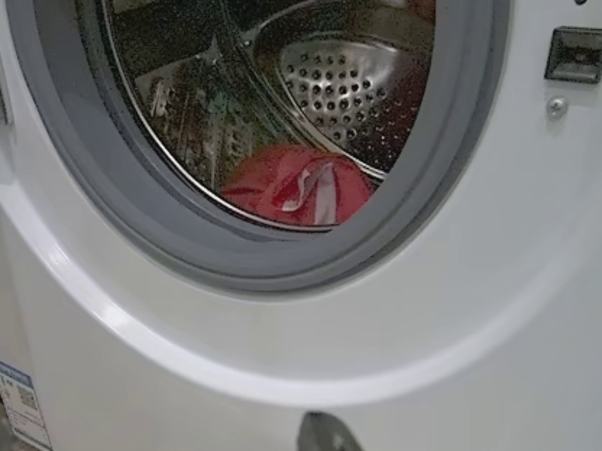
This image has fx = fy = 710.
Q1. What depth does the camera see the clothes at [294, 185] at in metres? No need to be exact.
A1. Looks like 0.63 metres.

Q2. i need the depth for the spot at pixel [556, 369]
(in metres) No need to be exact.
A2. It's roughly 0.39 metres from the lens.

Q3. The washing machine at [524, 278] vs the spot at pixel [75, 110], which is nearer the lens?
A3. The washing machine at [524, 278] is nearer the lens.

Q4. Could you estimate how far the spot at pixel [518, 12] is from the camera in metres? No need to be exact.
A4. That's 0.35 metres.

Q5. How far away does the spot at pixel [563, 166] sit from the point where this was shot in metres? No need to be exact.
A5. About 0.36 metres.

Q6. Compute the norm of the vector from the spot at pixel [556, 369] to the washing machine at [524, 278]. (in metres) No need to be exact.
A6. I get 0.05 metres.

